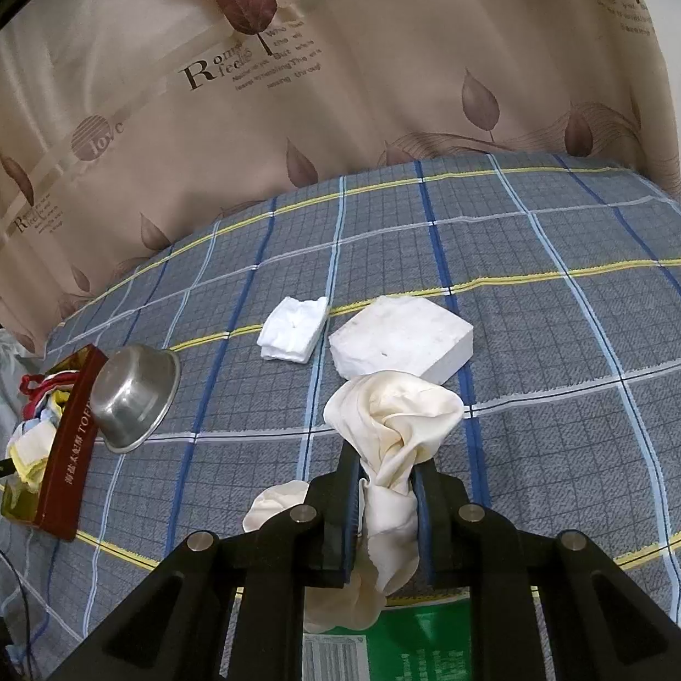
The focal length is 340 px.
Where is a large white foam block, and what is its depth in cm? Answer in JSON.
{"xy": [406, 334], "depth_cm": 20.3}
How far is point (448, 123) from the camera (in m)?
0.374
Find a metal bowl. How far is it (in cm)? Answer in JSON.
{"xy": [137, 383], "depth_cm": 25.0}
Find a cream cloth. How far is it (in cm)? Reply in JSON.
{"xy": [393, 416], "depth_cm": 11.1}
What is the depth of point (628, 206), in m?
0.282
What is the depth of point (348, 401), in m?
0.120
